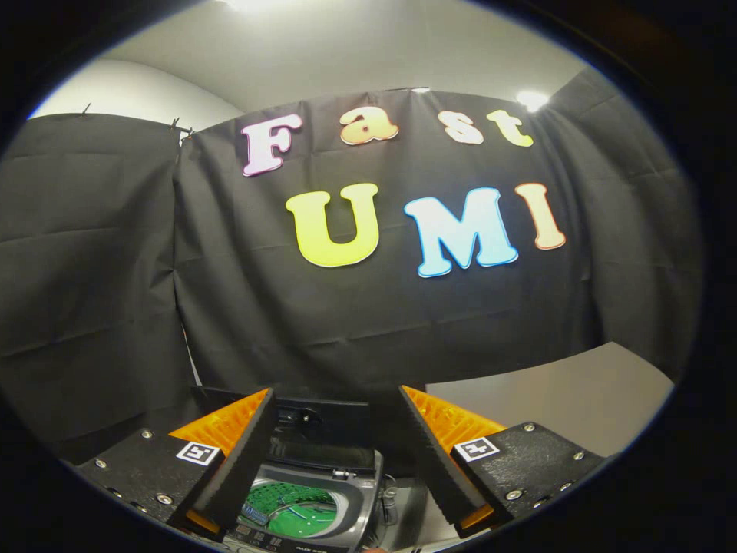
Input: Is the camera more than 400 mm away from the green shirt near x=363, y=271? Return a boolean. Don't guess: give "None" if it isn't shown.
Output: None
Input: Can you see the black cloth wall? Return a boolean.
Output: true
